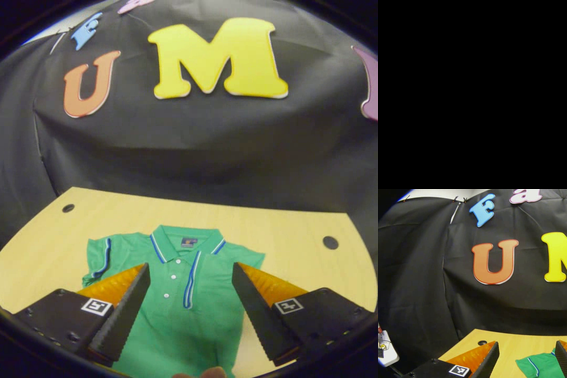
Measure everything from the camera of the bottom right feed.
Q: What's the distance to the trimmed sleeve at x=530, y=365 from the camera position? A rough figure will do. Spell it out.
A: Two hundred thirty-four millimetres.
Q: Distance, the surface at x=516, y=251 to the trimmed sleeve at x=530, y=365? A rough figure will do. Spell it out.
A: Five hundred forty-five millimetres.
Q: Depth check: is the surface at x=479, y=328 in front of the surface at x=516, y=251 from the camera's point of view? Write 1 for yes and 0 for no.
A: 0
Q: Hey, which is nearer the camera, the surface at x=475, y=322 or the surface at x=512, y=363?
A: The surface at x=512, y=363.
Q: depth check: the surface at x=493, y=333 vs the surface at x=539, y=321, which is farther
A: The surface at x=493, y=333.
